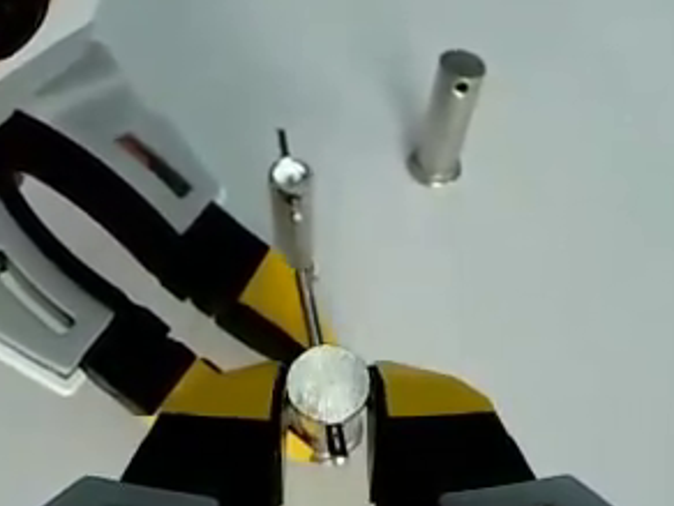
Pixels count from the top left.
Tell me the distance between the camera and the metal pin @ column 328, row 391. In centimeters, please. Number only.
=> 11.6
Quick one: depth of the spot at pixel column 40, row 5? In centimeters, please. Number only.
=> 7.5
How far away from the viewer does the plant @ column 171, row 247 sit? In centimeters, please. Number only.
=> not in frame
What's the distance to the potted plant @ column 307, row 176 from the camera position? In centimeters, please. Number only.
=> not found
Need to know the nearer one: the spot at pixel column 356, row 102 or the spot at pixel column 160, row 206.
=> spot at pixel column 160, row 206
